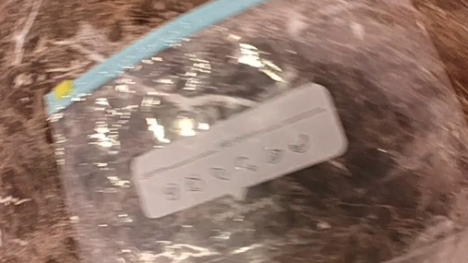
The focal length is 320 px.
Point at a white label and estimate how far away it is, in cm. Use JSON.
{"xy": [292, 132], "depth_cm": 14.7}
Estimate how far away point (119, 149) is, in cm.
16.7
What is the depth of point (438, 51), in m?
0.134
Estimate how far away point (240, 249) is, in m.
0.151
